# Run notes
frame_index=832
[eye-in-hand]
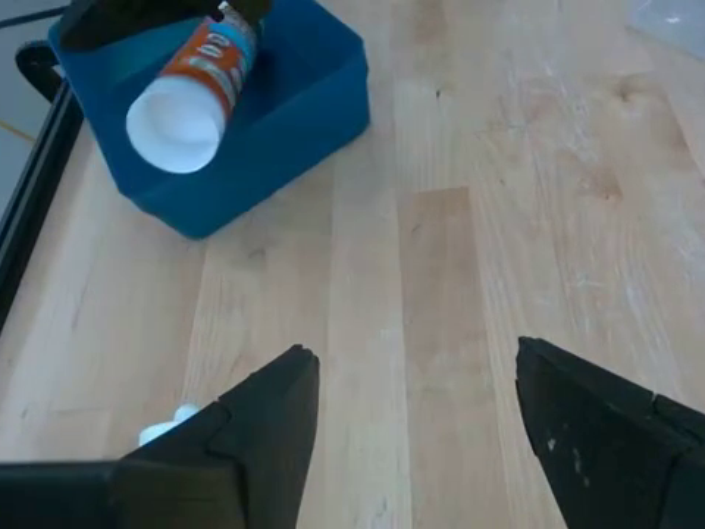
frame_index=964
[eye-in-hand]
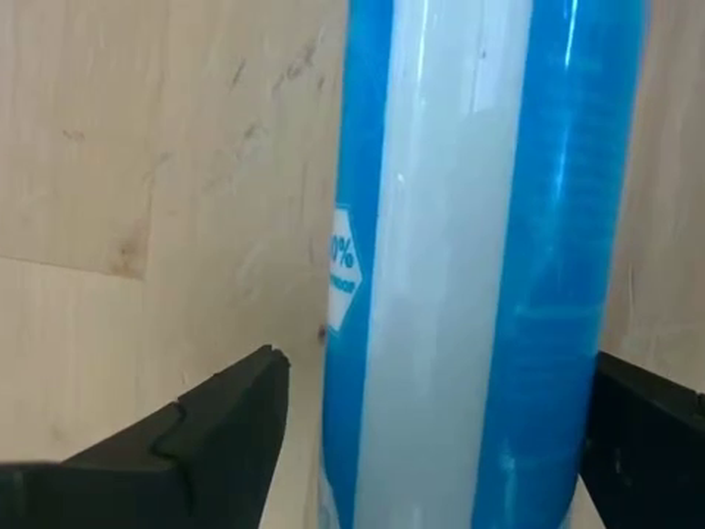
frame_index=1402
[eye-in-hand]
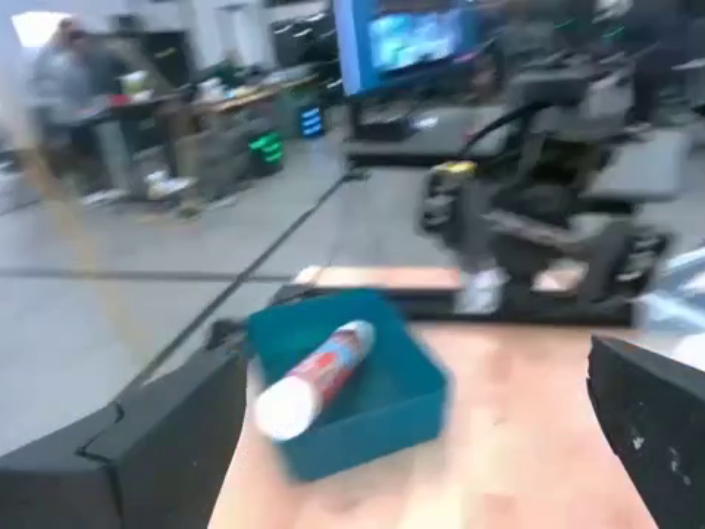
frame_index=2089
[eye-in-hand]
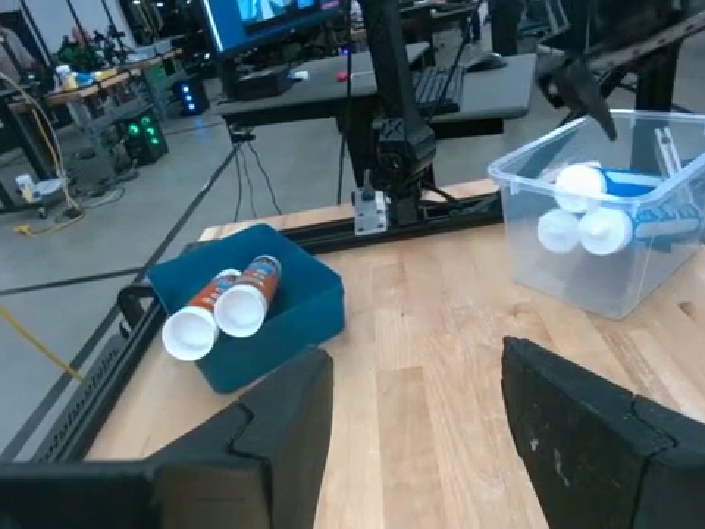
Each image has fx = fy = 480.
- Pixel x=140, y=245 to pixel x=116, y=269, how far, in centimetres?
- ~28.4 cm.
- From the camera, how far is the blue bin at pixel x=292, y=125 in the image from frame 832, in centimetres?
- ~31.5 cm.
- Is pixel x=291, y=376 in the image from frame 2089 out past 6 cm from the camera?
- Yes.
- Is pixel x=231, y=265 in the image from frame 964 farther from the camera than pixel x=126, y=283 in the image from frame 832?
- No.
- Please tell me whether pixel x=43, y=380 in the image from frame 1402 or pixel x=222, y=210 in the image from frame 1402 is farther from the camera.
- Pixel x=222, y=210 in the image from frame 1402.
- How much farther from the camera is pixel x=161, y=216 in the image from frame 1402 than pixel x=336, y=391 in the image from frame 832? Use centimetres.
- 398.5 cm.
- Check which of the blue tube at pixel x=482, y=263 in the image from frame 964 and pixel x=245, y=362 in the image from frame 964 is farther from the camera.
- Pixel x=245, y=362 in the image from frame 964.
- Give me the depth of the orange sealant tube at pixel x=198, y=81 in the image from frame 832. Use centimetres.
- ~27.5 cm.
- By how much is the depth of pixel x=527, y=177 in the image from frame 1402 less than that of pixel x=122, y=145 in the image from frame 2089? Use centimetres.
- 422.7 cm.
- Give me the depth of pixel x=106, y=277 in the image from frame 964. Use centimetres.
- ~11.9 cm.
